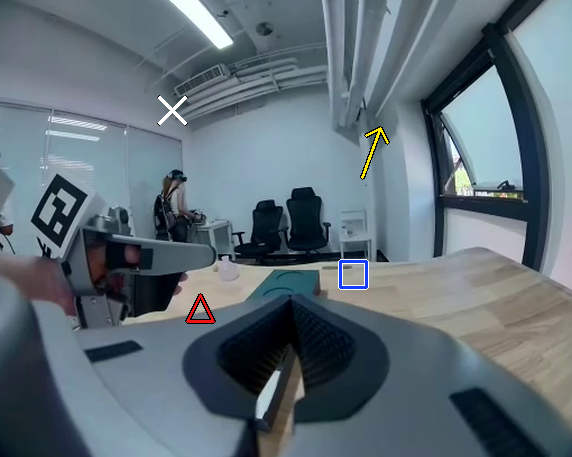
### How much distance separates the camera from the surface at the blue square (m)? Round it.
0.59 m

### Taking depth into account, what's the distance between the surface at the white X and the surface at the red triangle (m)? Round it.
3.61 m

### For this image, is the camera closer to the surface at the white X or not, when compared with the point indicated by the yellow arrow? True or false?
false

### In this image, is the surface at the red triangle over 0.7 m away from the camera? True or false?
false

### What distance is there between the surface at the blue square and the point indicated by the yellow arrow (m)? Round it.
1.96 m

